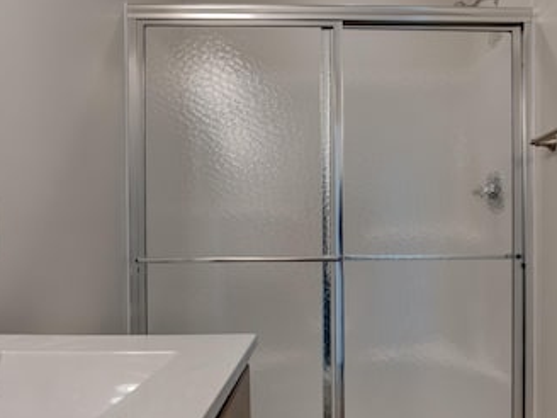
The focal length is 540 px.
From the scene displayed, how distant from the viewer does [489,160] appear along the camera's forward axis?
1.94m

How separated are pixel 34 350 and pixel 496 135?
64.7 inches

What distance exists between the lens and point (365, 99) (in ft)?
6.58

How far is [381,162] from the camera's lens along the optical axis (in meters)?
1.98

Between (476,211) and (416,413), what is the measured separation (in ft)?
2.57

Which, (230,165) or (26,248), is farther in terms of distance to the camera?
(230,165)

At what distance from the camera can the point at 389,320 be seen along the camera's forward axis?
6.40 ft

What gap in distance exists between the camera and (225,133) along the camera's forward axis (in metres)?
2.01

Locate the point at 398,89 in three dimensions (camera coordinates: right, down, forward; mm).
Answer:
(450, -444, 2005)

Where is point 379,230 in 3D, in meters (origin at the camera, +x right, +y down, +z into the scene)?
(0.38, 0.08, 1.96)

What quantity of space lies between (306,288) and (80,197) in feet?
2.65

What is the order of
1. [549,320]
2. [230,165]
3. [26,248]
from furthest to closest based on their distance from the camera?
[230,165] > [549,320] > [26,248]

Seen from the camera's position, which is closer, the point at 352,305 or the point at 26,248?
the point at 26,248

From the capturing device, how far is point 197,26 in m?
2.03

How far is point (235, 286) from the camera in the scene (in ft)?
6.53

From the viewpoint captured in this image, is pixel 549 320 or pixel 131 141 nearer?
pixel 549 320

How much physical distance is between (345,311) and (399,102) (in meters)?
0.80

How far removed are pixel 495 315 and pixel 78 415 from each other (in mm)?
1525

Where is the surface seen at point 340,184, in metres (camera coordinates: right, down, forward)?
(0.23, -0.09, 1.96)

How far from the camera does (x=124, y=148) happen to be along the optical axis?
78.7 inches

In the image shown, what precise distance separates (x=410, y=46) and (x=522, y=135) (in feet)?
1.73

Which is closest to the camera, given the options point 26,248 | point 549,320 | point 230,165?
point 26,248

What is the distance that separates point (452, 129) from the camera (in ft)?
6.49
